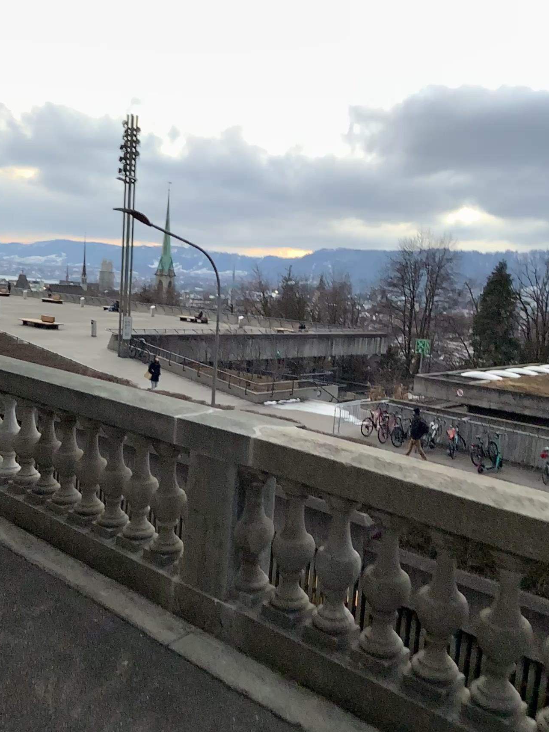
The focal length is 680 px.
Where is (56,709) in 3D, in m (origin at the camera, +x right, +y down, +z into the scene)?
(-0.88, 1.39, 2.75)

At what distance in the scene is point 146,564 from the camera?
3.78 metres

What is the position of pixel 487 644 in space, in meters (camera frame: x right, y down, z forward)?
(0.79, 1.05, 2.55)

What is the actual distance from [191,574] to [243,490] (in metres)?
0.56

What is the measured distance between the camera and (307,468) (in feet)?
9.83

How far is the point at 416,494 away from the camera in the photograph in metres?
2.63

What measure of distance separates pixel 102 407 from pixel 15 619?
125 cm

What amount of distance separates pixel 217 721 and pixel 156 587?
1049 millimetres

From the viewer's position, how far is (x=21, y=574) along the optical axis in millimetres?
3927

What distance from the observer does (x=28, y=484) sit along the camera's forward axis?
4752 millimetres

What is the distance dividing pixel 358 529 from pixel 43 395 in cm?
249

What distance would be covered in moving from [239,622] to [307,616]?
384 mm

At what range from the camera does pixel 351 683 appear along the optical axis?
2864 mm

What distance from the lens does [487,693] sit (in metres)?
2.53

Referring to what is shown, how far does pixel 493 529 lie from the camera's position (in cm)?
242

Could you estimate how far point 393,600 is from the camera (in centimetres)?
280

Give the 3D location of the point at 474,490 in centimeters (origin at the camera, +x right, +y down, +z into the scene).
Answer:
(75, 47, 256)
